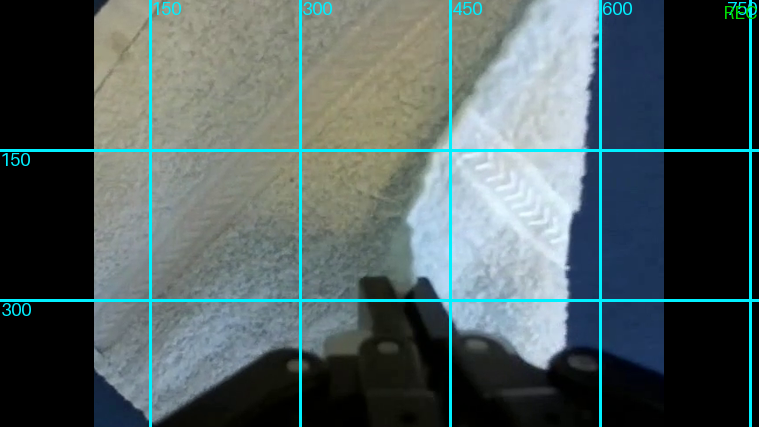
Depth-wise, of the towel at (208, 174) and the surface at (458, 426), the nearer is the surface at (458, 426).
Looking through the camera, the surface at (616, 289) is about 23.8 centimeters away.
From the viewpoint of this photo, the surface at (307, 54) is 20.8 centimeters away.
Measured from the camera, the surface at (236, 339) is 23.4 centimeters away.
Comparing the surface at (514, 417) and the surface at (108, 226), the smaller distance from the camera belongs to the surface at (514, 417).
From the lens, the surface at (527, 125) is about 21.7 centimeters away.
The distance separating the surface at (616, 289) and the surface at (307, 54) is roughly 13.3 centimeters.
